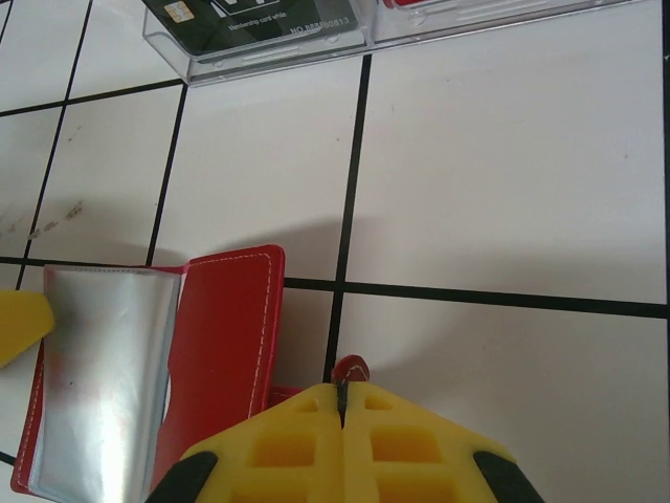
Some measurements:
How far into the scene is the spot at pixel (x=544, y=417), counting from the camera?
It's 11.7 cm away.
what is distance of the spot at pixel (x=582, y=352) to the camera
It's about 11.7 cm away.
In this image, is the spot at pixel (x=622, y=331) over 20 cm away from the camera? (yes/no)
No.
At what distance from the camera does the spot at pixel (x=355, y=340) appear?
14.5 cm.
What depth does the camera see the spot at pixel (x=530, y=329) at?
I'd say 12.4 cm.
